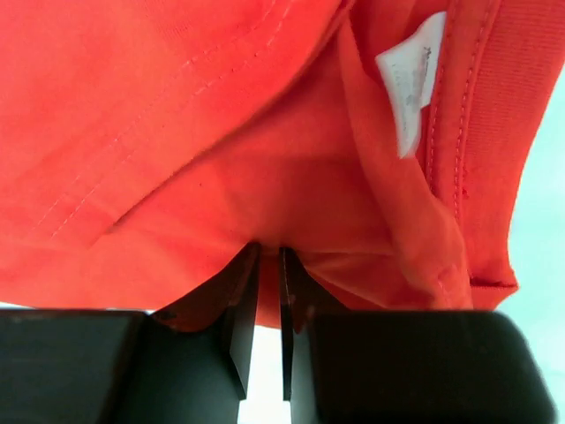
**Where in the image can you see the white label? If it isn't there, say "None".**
(413, 84)

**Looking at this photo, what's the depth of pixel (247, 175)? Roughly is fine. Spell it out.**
Five inches

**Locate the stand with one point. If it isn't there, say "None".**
None

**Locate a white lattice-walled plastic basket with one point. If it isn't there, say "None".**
None

